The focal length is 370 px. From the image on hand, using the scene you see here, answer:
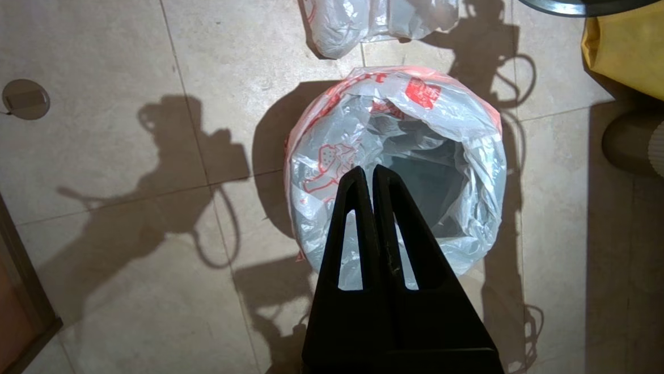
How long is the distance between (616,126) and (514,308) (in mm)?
452

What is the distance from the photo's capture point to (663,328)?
3.173 ft

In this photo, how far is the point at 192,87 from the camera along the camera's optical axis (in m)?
0.618

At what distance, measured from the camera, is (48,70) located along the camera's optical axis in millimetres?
576

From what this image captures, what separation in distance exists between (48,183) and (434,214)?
2.018 ft

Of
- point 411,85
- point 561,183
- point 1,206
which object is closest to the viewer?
point 411,85

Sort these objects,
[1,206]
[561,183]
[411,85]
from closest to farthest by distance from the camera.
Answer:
[411,85], [1,206], [561,183]

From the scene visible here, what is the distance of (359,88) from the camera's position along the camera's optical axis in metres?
0.376

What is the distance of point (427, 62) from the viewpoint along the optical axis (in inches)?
26.48

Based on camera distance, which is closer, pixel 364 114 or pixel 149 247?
pixel 364 114

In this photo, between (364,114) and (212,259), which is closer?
(364,114)

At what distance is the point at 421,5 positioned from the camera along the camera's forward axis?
55.1 cm

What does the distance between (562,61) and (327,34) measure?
0.478 metres

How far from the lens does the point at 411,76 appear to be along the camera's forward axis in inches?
15.07

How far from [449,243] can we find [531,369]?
28.90 inches

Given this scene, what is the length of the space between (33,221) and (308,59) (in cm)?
53.7

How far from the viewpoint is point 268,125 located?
25.68 inches

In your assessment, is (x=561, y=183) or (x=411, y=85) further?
(x=561, y=183)

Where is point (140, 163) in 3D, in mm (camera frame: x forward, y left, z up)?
(626, 325, 40)

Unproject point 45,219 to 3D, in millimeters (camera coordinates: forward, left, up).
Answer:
(619, 483, -56)

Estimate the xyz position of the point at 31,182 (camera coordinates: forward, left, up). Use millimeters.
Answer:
(603, 492, 7)

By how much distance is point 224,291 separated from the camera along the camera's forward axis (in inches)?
27.38

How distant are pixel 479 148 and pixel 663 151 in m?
0.511
